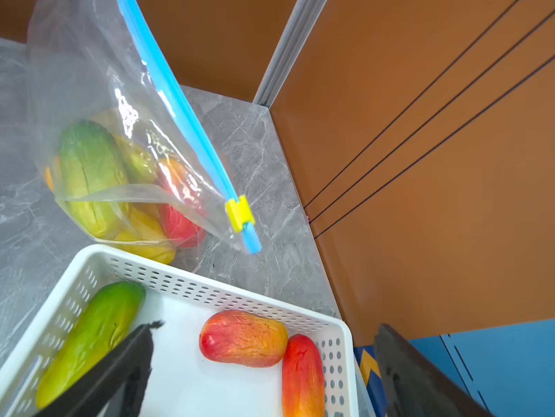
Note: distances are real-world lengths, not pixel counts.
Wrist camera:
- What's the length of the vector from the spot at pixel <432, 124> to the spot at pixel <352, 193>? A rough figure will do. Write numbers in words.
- Sixteen centimetres
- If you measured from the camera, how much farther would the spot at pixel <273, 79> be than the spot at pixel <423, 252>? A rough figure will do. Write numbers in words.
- Twenty-nine centimetres
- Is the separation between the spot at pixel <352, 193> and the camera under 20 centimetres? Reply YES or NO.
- NO
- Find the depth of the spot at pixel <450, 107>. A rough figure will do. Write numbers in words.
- Thirty-one centimetres
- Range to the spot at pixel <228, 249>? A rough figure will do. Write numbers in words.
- Thirty-nine centimetres
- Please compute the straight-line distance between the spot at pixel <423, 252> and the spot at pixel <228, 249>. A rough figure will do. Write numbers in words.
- Twenty-nine centimetres
